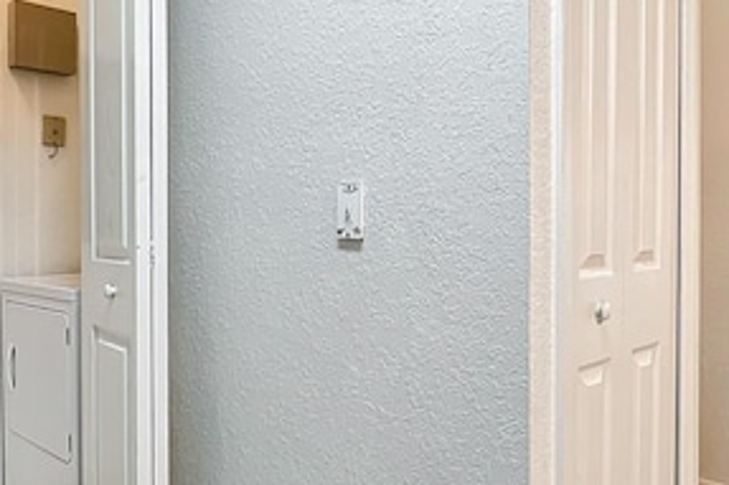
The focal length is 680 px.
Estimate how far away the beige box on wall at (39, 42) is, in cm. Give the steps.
Edge pixels: (42, 4), (42, 74)
True span ~ 27.8 cm
Span in pixels = 74 - 4 = 70 px
Distance = focal length * true span / span in pixels = 680 * 27.8 / 70 = 270.1 cm
